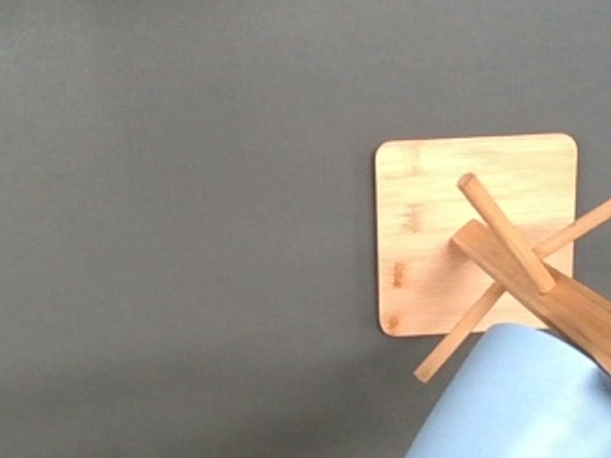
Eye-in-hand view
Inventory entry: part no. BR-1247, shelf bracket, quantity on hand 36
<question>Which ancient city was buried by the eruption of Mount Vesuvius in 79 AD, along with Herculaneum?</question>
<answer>Pompeii was buried by the eruption of Mount Vesuvius in 79 AD.</answer>
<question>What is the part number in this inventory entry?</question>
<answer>BR-1247</answer>
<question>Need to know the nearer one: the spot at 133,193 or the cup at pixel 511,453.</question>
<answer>the cup at pixel 511,453</answer>
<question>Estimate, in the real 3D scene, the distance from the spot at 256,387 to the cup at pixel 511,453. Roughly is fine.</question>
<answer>360 millimetres</answer>
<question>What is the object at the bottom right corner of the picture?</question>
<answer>A light blue cup</answer>
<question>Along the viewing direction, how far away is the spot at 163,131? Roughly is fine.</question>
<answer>584 millimetres</answer>
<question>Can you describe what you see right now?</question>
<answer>A wooden stand with a square base and peg-like arms is on a plain grey surface, with a light blue cup beside it at the lower right.</answer>
